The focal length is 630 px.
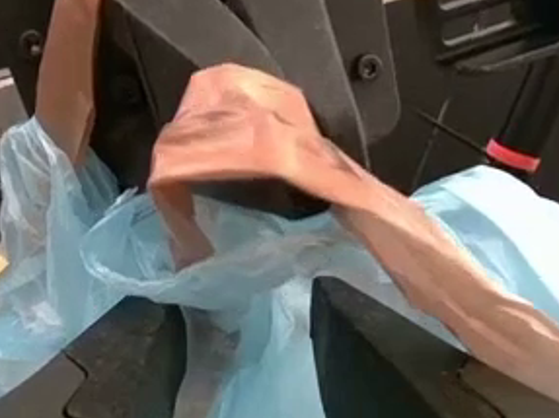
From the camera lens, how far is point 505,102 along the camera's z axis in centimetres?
64.8

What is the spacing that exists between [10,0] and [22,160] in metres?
0.032

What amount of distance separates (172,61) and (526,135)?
0.578 metres

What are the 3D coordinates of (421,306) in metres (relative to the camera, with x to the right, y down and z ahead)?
(0.017, 0.012, 0.080)

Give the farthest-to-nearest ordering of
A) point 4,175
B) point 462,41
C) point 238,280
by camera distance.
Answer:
point 462,41 > point 4,175 > point 238,280

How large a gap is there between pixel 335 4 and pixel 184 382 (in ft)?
0.245

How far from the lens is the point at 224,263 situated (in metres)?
0.093

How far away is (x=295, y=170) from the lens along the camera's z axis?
2.95 inches

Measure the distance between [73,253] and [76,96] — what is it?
0.029 meters

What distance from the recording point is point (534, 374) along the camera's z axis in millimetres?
75

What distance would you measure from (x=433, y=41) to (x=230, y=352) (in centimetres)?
9.5

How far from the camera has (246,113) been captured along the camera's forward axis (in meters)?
0.079

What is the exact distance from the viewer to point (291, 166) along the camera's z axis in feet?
0.246

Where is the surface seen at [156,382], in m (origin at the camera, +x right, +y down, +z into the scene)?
(-0.015, 0.022, 0.078)

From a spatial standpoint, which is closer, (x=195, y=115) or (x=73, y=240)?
(x=195, y=115)

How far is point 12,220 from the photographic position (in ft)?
0.396

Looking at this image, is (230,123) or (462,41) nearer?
(230,123)

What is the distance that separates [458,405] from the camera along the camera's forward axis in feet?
0.218

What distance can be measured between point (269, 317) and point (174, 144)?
4.0cm

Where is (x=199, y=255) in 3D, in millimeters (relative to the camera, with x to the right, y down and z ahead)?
(-12, 7, 96)

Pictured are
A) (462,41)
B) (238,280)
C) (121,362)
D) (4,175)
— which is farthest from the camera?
(462,41)

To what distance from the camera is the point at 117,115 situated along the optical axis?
0.111 m

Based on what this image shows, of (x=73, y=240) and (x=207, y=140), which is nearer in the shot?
(x=207, y=140)
